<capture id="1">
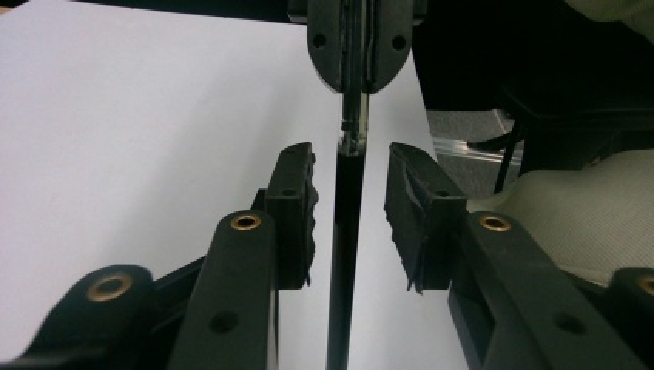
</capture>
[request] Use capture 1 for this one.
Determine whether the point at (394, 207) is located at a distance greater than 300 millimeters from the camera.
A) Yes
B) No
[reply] B) No
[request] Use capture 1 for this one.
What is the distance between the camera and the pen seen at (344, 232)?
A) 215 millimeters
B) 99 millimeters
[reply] B) 99 millimeters
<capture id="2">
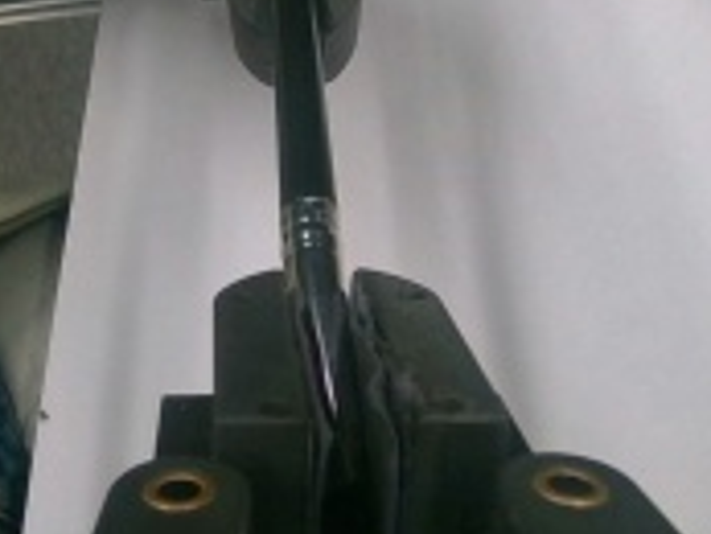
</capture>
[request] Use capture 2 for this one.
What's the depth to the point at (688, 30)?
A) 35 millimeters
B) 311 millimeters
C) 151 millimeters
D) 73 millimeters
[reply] B) 311 millimeters
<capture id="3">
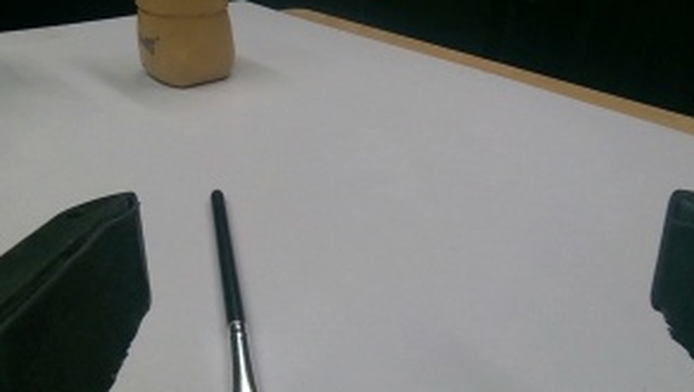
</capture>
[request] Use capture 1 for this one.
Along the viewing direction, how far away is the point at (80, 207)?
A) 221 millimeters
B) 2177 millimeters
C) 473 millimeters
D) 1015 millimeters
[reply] A) 221 millimeters
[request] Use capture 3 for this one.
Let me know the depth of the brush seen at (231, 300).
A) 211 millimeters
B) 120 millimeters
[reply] A) 211 millimeters
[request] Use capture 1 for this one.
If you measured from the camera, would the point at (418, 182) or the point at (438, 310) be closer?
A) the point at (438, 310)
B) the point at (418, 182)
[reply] B) the point at (418, 182)
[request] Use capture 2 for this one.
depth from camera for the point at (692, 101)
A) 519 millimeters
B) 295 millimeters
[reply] B) 295 millimeters
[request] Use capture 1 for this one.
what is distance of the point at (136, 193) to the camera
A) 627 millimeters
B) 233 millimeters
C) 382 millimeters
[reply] B) 233 millimeters
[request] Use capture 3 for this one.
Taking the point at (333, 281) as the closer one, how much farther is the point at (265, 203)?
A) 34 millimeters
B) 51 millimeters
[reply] B) 51 millimeters
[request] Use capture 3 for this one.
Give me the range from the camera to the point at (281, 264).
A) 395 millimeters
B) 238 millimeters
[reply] B) 238 millimeters
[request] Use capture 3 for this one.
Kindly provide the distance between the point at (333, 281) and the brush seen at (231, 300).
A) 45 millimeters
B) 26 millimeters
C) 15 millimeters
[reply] A) 45 millimeters
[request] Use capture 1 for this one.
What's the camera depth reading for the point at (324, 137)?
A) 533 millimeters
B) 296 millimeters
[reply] B) 296 millimeters
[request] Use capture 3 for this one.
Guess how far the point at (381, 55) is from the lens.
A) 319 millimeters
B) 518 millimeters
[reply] B) 518 millimeters
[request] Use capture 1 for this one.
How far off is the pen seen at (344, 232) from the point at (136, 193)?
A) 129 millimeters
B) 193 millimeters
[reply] B) 193 millimeters
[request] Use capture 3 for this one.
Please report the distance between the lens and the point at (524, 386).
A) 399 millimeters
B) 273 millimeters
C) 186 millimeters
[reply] C) 186 millimeters
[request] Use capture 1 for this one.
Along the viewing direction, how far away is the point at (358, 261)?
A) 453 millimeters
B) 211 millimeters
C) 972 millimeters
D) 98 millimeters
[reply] B) 211 millimeters
